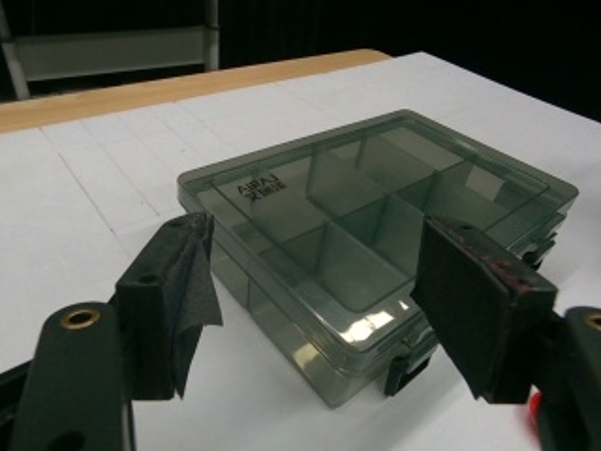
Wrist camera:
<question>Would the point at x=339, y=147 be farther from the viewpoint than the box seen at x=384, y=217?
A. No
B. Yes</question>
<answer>B.</answer>
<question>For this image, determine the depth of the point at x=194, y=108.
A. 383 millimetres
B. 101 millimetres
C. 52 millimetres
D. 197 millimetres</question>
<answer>A.</answer>
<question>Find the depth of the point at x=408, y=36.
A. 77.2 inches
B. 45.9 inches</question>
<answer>B.</answer>
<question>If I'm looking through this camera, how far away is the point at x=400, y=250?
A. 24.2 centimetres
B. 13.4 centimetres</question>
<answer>A.</answer>
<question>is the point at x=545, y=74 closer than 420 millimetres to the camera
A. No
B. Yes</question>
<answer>A.</answer>
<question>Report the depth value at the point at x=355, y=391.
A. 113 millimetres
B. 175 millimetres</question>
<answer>B.</answer>
